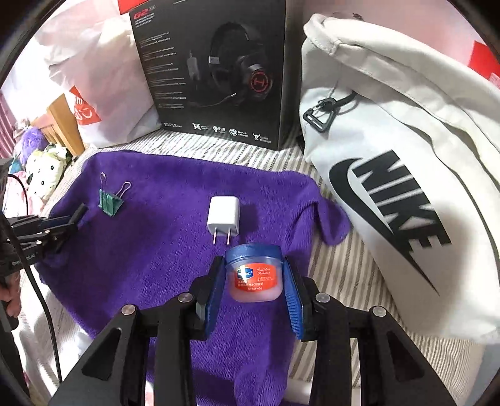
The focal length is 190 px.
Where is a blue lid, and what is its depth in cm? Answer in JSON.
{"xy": [243, 251], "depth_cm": 11.2}
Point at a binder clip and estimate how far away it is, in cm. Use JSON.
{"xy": [110, 203], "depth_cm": 19.1}
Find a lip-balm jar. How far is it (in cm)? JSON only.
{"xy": [254, 267], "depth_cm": 10.7}
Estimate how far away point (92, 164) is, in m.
0.22
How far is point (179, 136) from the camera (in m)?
0.28
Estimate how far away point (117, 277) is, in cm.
15.7
